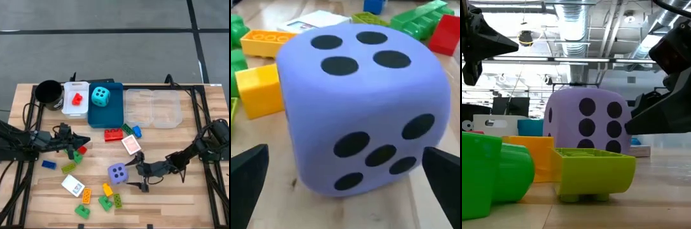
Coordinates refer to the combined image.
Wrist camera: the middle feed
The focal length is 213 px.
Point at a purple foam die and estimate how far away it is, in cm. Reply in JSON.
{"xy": [362, 103], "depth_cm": 8.1}
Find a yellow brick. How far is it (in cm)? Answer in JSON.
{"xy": [259, 88], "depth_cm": 16.4}
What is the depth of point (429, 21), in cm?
28.8
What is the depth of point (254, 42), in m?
0.249
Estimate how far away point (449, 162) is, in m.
0.087
